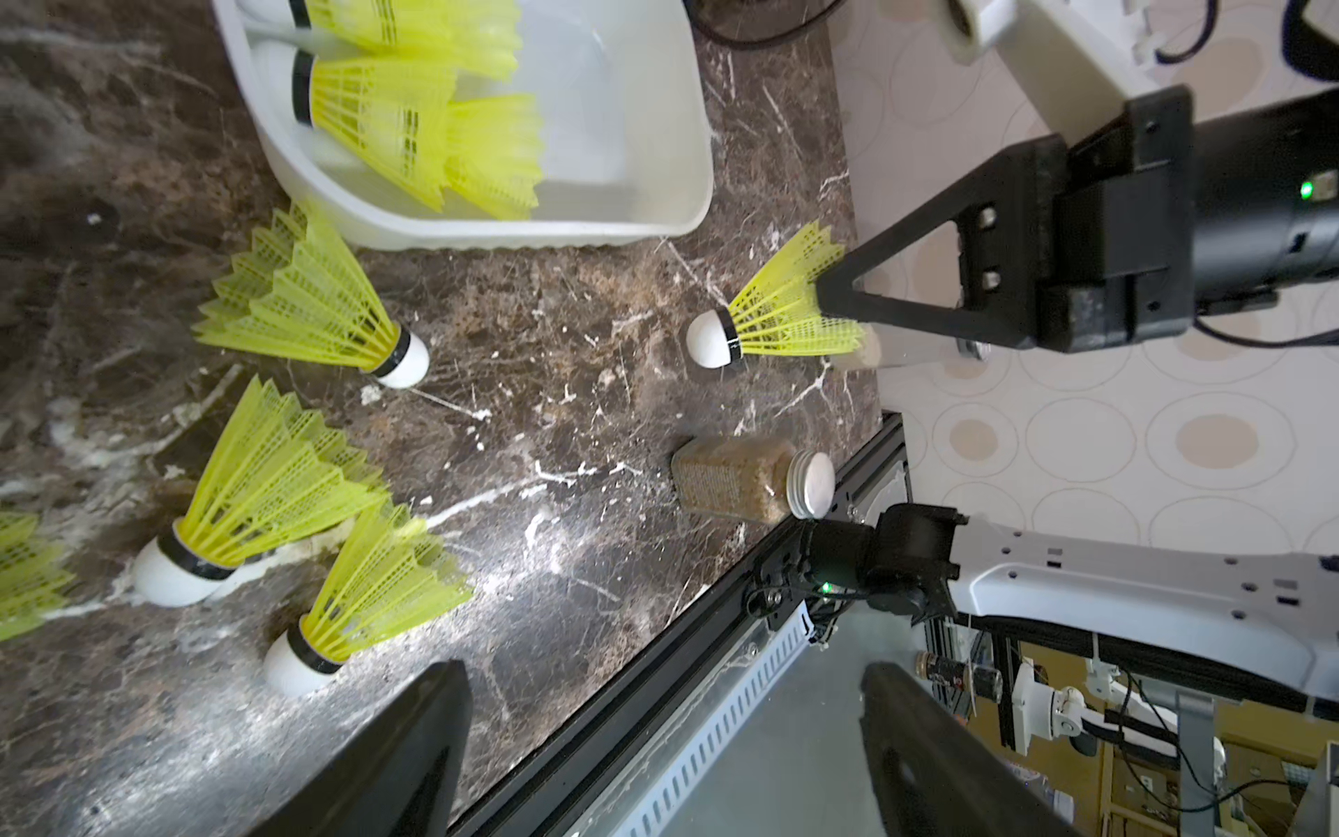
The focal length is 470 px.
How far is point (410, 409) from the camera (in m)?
0.243
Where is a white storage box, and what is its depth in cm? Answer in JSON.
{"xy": [607, 56], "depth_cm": 33.1}
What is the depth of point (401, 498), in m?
0.240
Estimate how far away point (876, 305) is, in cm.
19.7
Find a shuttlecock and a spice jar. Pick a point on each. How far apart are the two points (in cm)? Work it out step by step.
Shuttlecock: at (392, 585), depth ≈ 19.3 cm
Spice jar: at (746, 478), depth ≈ 32.1 cm
Gap in the image plane ≈ 17.1 cm
Depth gap = 32.1 - 19.3 = 12.8 cm
Total distance = √(gap in the image plane² + depth gap²) = √(17.1² + 12.8²) = 21.4 cm
